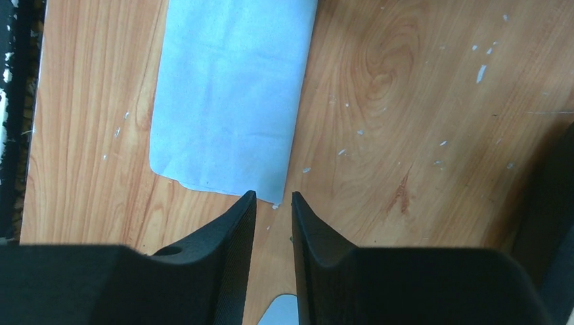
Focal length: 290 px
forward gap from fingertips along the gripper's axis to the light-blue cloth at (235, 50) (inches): 2.0
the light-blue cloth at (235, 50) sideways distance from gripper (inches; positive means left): +0.7
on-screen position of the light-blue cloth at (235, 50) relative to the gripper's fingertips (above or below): above
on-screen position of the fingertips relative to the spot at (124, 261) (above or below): above
